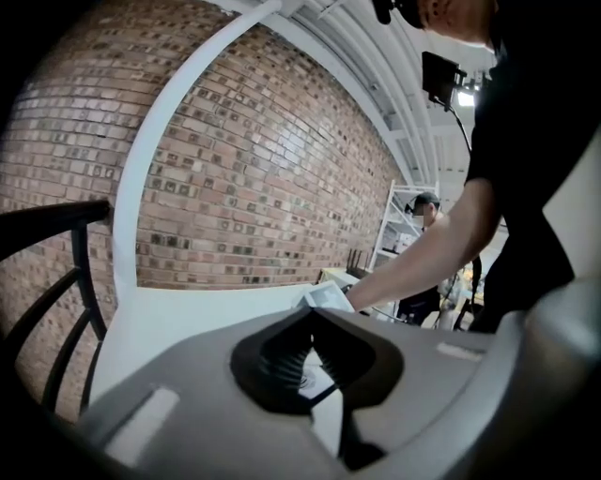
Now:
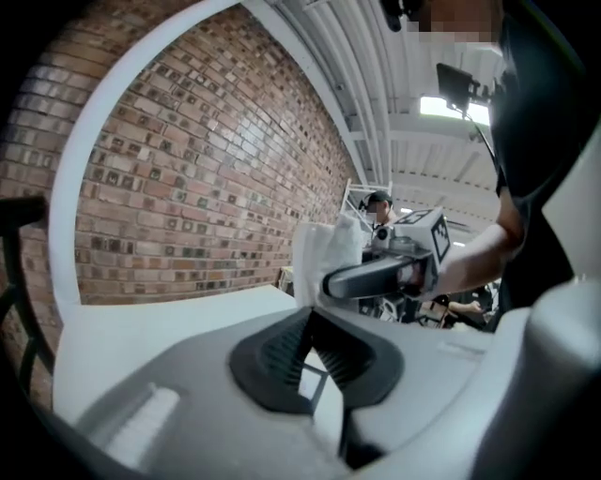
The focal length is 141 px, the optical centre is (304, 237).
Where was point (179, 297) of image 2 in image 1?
[226, 288]
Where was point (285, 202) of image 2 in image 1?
[327, 205]
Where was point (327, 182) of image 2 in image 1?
[369, 184]
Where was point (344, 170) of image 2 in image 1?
[387, 170]
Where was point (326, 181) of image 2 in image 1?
[368, 183]
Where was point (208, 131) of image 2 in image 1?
[253, 144]
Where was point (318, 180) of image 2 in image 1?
[360, 183]
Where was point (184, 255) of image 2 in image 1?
[234, 252]
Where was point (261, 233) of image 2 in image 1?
[304, 235]
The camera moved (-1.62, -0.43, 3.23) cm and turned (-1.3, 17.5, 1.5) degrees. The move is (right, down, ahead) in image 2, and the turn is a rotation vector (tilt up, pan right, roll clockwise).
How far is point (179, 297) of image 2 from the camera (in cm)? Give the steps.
Match in image 1: (226, 288)
Lens distortion: too large to triangulate
Estimated depth ≈ 55.4 cm
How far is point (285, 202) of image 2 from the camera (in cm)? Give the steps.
Match in image 1: (327, 205)
Lens distortion: small
Corrected for the turn = (327, 205) rotated by (1.3, -17.5, -1.5) degrees = (283, 202)
Parallax in x = 283 − 285 = -2 px, too small to triangulate
Estimated depth ≈ 106.8 cm
